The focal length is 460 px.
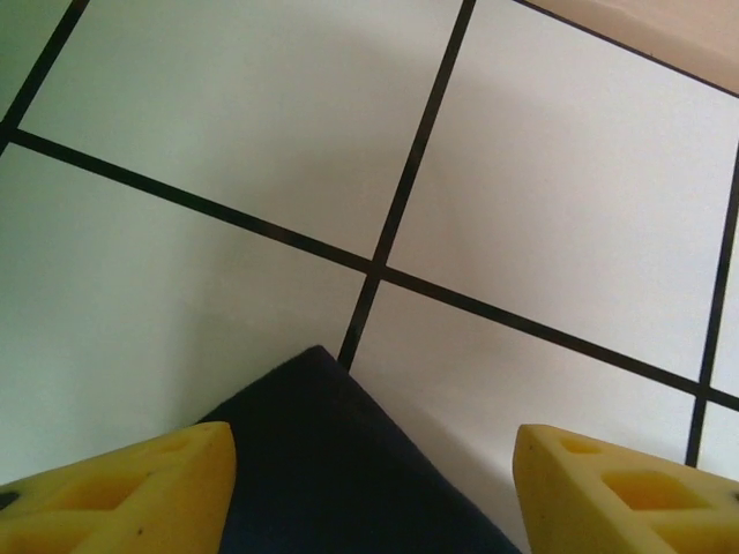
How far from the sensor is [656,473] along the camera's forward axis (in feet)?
0.230

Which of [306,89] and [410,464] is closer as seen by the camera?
[410,464]

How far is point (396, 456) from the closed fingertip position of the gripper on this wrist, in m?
0.014

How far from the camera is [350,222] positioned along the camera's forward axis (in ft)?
0.403

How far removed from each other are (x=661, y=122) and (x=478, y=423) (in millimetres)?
111

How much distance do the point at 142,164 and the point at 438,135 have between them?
0.080 meters

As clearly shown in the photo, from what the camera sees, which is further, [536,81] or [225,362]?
[536,81]

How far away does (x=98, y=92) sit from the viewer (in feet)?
0.390

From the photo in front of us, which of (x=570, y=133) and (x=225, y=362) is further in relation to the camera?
(x=570, y=133)

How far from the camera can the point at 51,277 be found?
0.359 feet

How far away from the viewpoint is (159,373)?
4.30 inches

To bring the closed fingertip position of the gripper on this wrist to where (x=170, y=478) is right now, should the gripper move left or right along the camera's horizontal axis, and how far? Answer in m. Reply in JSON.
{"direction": "left", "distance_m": 0.031}

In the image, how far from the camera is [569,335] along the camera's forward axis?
0.126m

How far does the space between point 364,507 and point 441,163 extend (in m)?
0.091

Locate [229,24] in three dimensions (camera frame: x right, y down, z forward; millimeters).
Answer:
(-39, -72, 128)

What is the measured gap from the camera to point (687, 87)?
0.147m

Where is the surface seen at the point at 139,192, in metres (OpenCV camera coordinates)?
(-0.058, -0.022, 0.116)

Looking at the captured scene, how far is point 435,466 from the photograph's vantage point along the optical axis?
115 mm

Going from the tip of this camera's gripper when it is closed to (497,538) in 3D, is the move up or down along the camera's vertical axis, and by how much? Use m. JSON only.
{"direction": "down", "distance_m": 0.025}

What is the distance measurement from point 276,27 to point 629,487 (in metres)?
0.138

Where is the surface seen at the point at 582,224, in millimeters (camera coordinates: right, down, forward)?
(63, -16, 133)

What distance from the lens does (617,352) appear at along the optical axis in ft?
0.419

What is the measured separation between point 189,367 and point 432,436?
63 millimetres

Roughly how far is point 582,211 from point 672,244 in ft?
0.099

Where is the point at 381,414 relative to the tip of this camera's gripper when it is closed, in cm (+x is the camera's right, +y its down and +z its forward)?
(0.2, -0.2, 1.4)
